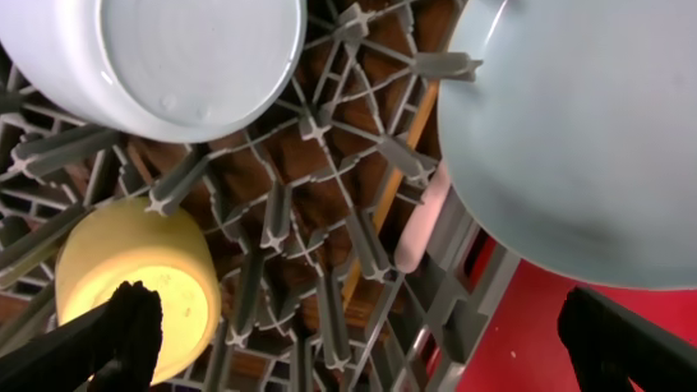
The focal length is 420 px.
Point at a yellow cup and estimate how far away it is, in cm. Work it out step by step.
Pixel: (130, 245)
Edges: (70, 234), (215, 327)
Size in the image = √((215 − 70)² + (327 − 234)²) = 172 px
Physical size ≈ 7.3 cm
Distance from the camera = focal length × physical size ÷ size in the image = 420 × 7.3 ÷ 172 = 17.8 cm
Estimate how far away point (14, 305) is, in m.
0.267
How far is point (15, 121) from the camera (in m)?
0.227
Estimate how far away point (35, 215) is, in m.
0.240
